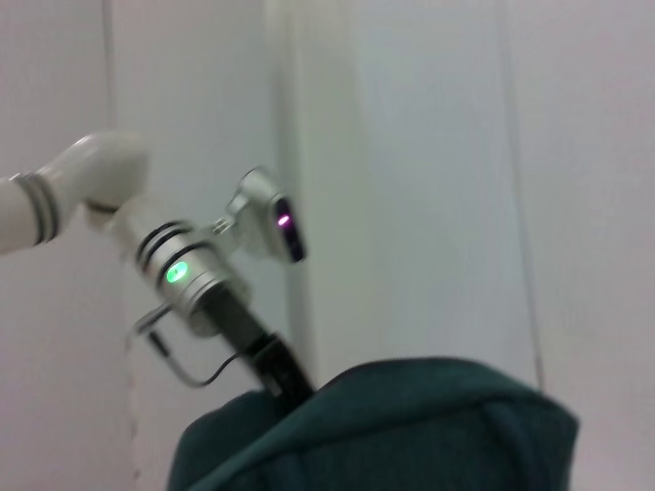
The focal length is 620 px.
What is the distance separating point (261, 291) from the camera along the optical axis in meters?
1.417

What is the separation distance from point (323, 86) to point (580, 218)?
65.8 cm

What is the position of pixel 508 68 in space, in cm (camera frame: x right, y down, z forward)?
(19.9, -20.5, 71.3)

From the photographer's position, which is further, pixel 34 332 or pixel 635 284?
pixel 34 332

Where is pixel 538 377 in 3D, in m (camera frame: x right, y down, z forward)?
(0.225, 0.144, 0.687)

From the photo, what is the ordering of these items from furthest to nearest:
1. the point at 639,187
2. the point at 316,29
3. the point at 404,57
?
the point at 316,29
the point at 404,57
the point at 639,187

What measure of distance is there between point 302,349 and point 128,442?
1.492 ft

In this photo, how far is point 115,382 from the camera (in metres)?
1.380

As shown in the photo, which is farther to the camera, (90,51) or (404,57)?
(90,51)

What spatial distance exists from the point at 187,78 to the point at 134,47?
12.7cm

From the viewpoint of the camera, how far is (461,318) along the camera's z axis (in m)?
0.807

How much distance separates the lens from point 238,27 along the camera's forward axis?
4.545 feet

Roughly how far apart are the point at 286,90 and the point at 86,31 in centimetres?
45.2

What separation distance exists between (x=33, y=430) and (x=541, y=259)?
1.163 meters

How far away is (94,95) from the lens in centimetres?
137.0

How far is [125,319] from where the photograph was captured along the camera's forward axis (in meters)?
1.378

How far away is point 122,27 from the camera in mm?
1348

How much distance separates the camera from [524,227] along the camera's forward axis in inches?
27.47

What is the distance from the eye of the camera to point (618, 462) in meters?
0.600

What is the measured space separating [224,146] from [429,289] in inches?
27.97

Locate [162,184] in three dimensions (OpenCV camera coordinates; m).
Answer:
(-0.381, -0.139, 1.378)

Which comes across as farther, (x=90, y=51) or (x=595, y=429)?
(x=90, y=51)

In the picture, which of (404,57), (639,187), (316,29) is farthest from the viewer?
(316,29)
